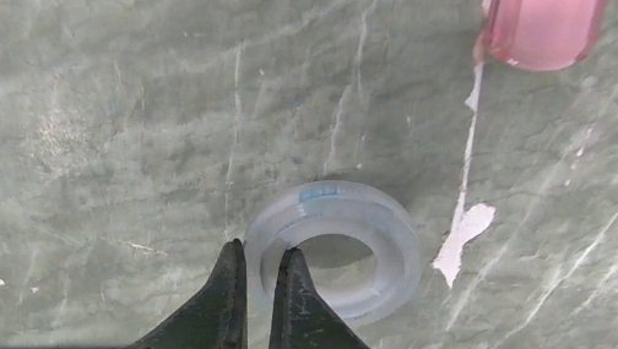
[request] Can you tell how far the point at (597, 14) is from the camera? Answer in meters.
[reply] 0.13
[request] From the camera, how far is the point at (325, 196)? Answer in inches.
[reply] 6
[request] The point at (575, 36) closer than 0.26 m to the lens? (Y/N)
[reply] Y
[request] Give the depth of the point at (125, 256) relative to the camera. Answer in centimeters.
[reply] 17
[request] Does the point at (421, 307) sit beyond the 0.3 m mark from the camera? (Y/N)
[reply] N
